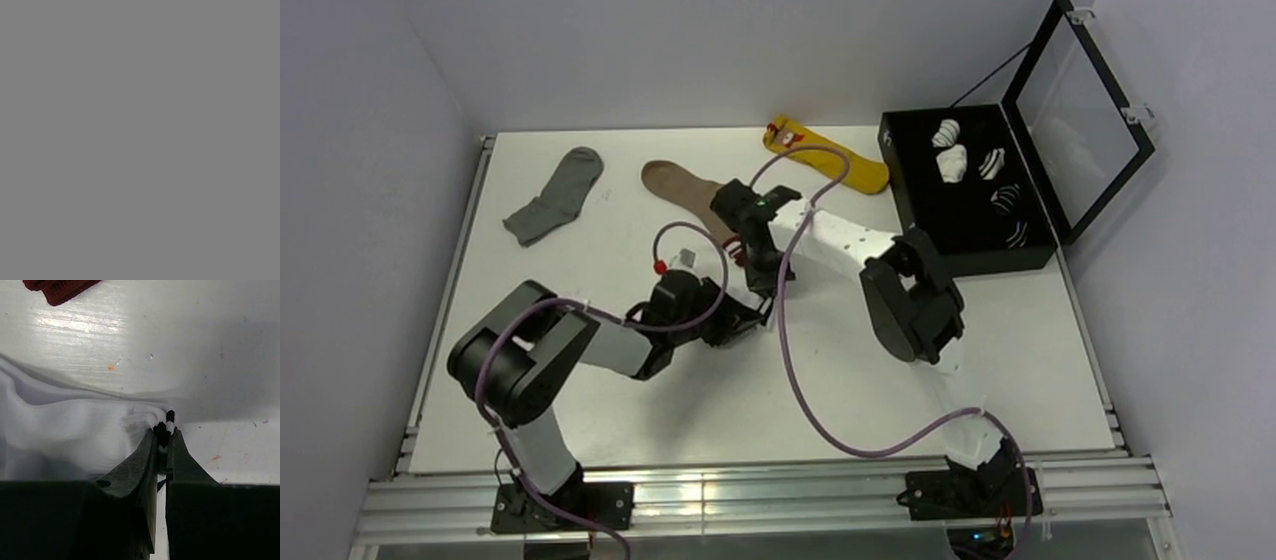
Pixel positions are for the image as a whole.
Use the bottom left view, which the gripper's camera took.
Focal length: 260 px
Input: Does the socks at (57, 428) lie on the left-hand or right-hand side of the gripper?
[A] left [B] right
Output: [A]
